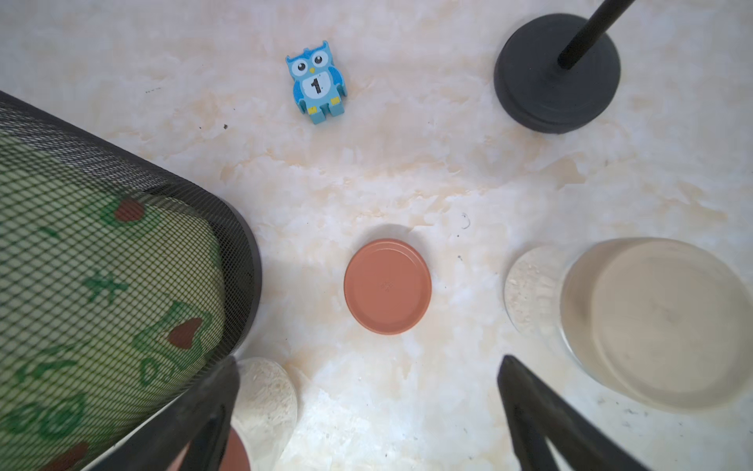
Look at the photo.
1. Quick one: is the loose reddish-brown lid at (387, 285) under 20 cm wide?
Yep.
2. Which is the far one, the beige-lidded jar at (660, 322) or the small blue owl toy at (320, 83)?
The small blue owl toy.
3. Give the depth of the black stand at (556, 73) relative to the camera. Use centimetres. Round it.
25 cm.
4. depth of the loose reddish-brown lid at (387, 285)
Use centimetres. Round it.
24 cm.
